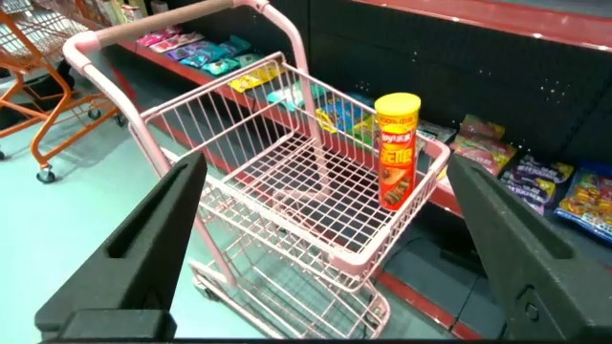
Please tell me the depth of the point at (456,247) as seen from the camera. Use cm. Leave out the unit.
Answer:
109.1
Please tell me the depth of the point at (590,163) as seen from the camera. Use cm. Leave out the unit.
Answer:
76.9
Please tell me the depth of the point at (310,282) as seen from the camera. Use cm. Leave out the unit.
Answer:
109.2
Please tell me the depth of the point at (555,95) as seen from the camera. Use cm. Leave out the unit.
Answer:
75.4
